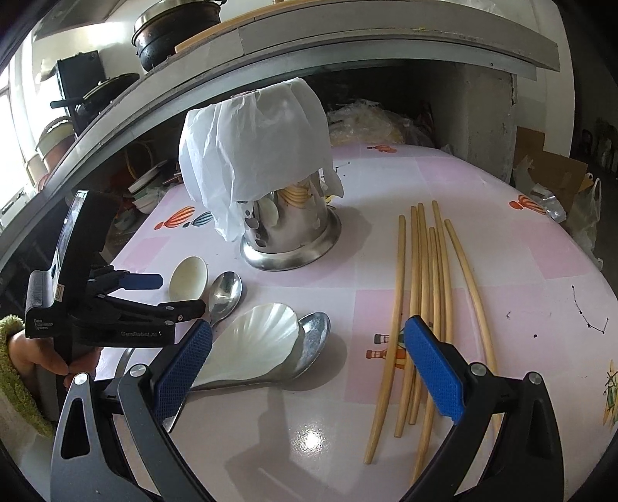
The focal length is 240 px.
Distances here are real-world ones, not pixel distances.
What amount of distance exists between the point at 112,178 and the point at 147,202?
38.6cm

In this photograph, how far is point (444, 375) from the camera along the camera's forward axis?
0.220 ft

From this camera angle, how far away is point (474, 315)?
0.15 meters

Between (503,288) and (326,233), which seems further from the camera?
(326,233)

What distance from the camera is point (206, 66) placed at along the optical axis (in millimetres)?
284

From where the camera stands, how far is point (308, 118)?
0.16 m

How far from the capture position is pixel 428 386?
3.06 inches

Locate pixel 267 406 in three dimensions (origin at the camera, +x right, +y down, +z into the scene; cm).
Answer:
(-2.7, 10.5, 13.9)

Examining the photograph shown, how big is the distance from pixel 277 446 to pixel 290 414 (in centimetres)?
2.5

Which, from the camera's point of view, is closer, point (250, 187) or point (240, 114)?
point (240, 114)

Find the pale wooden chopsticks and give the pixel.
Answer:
(423,293)

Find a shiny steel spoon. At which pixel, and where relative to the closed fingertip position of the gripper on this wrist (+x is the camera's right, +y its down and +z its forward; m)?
[313,331], offset (0.003, 0.015, 0.024)

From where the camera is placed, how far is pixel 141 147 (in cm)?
93.2

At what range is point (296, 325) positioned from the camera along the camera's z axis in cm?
16.7

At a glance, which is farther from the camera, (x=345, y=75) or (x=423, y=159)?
(x=345, y=75)

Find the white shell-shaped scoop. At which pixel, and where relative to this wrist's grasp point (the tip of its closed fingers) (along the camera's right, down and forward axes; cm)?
(254, 343), offset (-4.2, 3.3, 4.7)

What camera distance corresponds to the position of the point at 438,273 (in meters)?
0.19

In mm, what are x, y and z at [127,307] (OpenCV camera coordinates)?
(-129, 37, 133)

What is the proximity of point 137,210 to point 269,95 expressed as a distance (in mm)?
943

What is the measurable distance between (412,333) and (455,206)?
224mm
